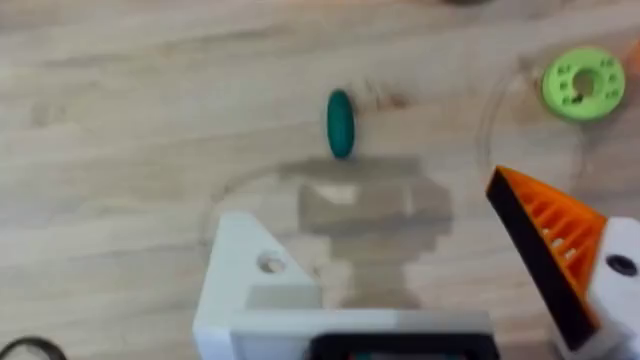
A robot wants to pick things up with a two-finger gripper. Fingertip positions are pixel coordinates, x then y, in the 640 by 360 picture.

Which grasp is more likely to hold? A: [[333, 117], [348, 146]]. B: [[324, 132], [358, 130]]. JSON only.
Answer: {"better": "B", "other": "too_narrow"}

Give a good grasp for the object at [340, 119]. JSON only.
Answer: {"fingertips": [[320, 128], [360, 127]]}

